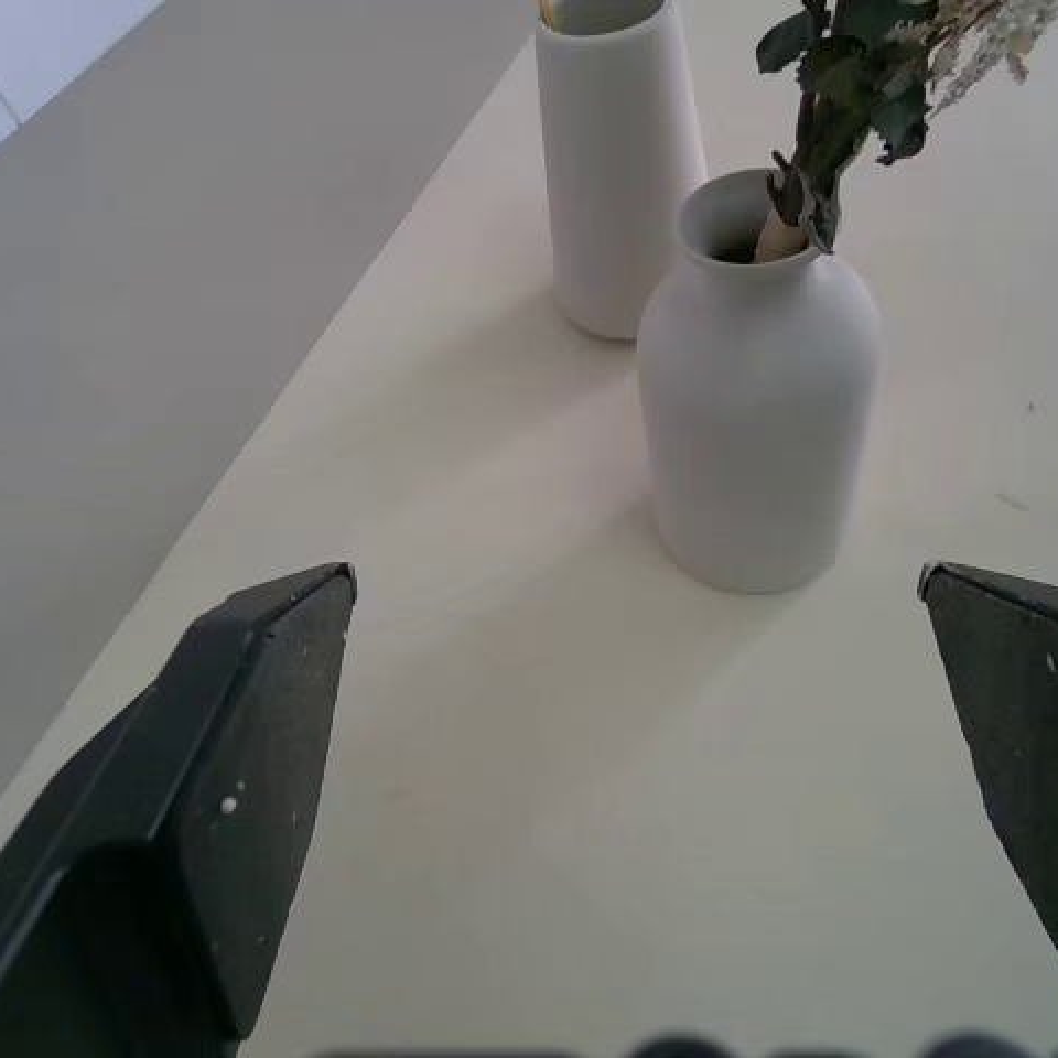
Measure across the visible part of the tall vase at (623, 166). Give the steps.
Physical span ~ 6.5 cm
Edge pixels: (548, 173), (701, 160)
Span in the image = sqrt((701 - 548)**2 + (173 - 160)**2) = 154 px
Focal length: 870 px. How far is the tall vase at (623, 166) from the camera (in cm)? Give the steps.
Distance = focal length * physical span / span in the image = 870 * 6.5 / 154 = 36.7 cm
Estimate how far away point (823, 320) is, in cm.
24.8
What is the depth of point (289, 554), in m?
0.38
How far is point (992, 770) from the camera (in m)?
0.09
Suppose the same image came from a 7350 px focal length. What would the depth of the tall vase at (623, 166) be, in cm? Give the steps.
Distance = focal length * physical span / span in the image = 7350 * 6.5 / 154 = 310.2 cm
